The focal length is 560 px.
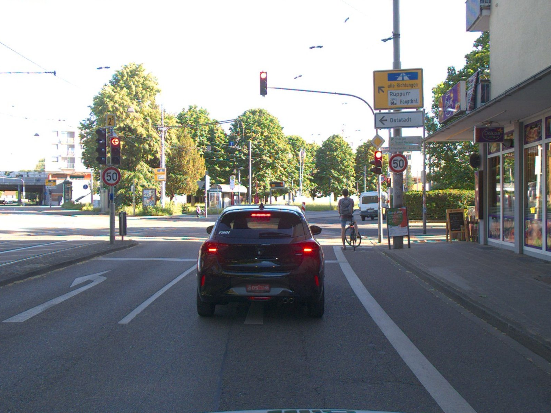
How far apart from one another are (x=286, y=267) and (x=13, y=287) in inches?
212

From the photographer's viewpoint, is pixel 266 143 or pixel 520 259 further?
pixel 266 143

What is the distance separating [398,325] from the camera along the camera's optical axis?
702 centimetres

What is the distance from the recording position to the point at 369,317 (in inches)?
292

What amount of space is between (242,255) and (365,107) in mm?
11486

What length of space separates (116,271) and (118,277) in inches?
32.9

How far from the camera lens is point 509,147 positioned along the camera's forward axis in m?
14.8

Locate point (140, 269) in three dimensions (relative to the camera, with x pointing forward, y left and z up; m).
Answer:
(12.19, 2.95, -1.31)

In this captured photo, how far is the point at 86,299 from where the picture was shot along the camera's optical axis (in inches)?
335

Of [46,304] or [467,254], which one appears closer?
[46,304]

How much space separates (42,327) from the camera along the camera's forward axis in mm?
6672

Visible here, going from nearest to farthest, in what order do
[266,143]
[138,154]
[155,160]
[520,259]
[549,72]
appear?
1. [549,72]
2. [520,259]
3. [138,154]
4. [155,160]
5. [266,143]

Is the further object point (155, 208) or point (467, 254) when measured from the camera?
point (155, 208)

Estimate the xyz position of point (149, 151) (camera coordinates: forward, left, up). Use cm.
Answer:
(5946, 1340, 563)

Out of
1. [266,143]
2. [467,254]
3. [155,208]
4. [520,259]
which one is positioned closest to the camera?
[520,259]

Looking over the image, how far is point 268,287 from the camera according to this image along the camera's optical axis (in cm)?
686

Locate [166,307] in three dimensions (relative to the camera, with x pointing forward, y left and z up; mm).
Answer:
(7934, 1545, -1366)

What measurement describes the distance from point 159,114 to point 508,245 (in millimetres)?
51033

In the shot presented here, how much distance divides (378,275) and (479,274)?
2042 mm

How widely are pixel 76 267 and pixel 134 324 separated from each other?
620 cm

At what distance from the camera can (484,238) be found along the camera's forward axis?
1681 centimetres

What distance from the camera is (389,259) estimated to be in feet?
48.2

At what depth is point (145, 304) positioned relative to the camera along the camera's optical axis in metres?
8.10
